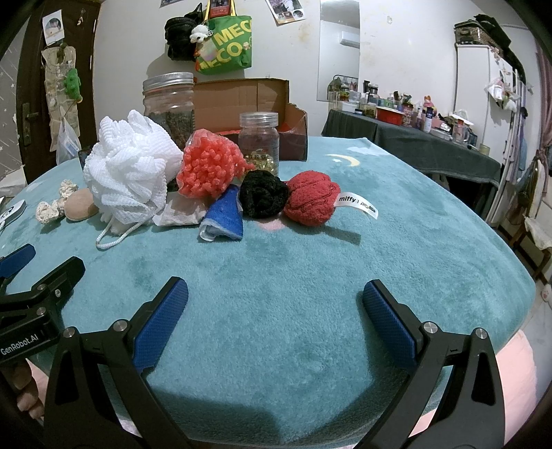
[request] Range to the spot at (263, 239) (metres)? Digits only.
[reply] 0.148
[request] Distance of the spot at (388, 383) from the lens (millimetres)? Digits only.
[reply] 62
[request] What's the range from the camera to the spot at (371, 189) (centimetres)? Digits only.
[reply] 23.0
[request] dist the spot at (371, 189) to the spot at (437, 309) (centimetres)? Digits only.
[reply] 16.7
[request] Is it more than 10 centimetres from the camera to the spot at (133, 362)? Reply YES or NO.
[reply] NO
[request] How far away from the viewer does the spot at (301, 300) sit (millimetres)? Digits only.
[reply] 105
